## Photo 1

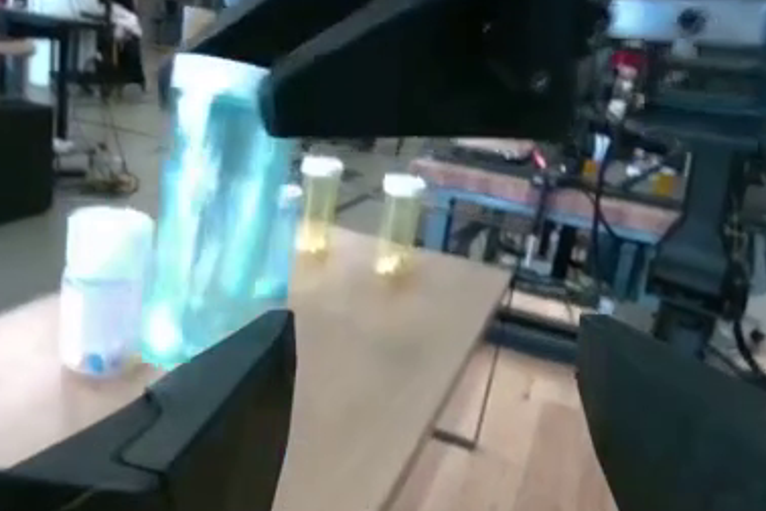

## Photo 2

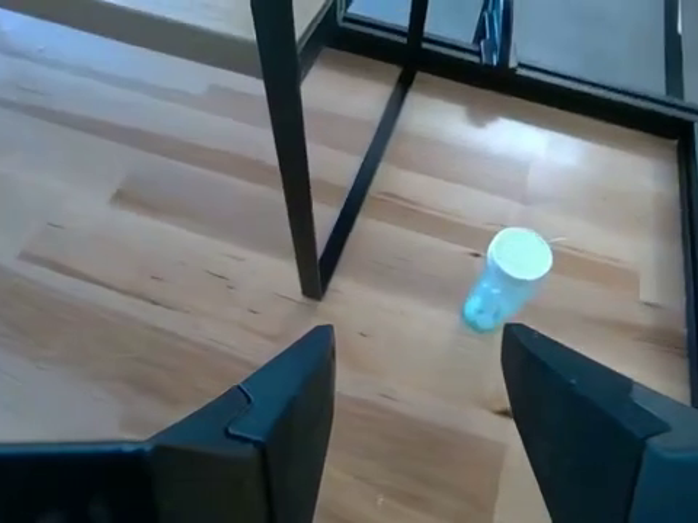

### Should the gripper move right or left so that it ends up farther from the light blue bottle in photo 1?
right

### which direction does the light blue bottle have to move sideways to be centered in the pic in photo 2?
left

